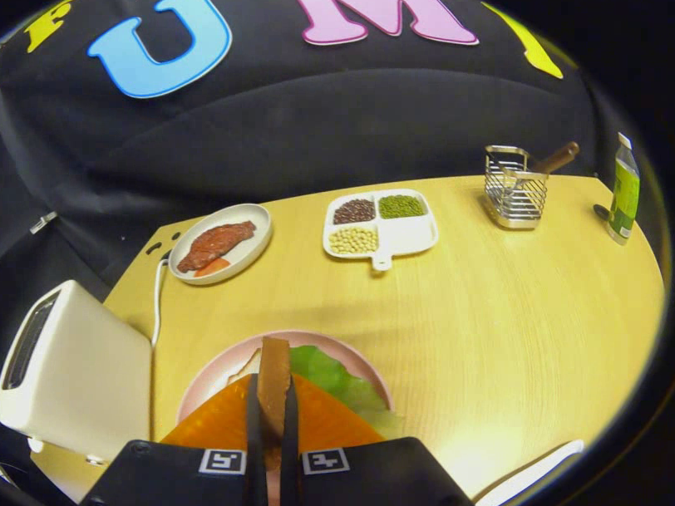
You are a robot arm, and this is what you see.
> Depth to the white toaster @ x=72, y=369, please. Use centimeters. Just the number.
12.3
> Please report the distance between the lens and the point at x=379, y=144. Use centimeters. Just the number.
46.9
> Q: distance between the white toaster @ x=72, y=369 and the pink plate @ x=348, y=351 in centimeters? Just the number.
24.2
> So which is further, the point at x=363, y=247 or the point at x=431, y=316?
point at x=363, y=247
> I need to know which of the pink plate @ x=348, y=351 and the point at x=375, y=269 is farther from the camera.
point at x=375, y=269
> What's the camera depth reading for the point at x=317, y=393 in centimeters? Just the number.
11.6
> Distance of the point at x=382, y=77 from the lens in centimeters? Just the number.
37.0
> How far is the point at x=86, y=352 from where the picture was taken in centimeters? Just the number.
15.0
